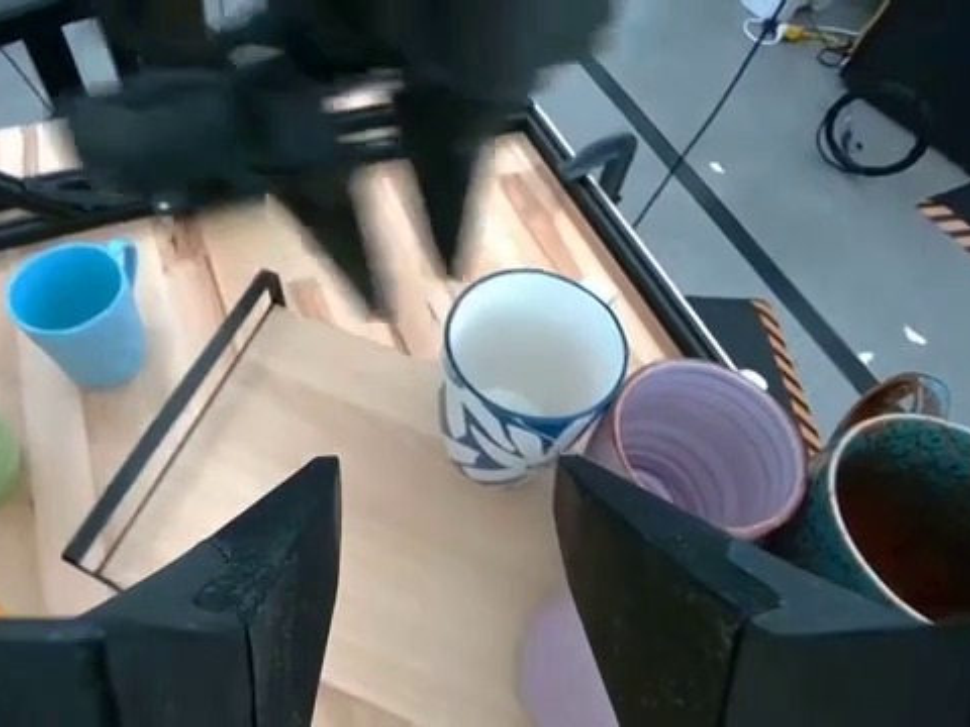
Which way must the lilac mug at column 702, row 445 move to reach the white mug at column 524, row 378, left or right?
[1] left [2] right

1

The dark mug at column 914, row 495 doesn't move. Which way, right or left, does the white mug at column 524, row 378 need to travel in the image to reach it?
[1] right [2] left

1

Does pushing the gripper 40 centimetres ahead make its fingertips undershoot the dark mug at column 914, row 495?
[1] Yes [2] No

2

Vertically in the image, from the dark mug at column 914, row 495 to the white mug at column 524, row 378: up or down?
[1] up [2] down

1

